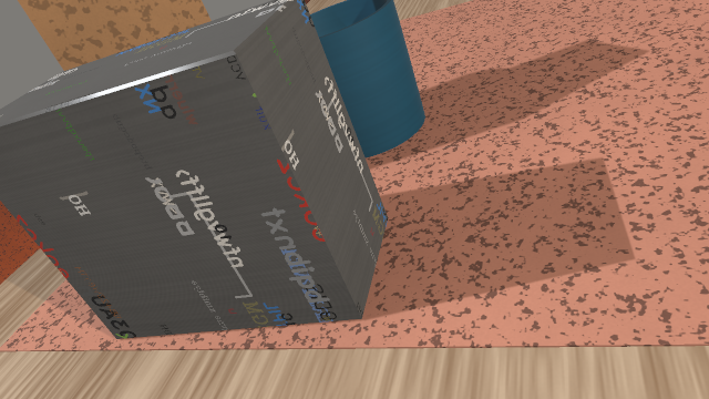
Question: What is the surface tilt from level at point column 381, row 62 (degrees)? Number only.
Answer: 89

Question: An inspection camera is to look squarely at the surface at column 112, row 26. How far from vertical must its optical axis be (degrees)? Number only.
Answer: 90

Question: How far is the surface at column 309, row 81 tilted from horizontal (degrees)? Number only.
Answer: 90

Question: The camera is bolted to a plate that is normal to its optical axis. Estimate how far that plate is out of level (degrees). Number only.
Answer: 60

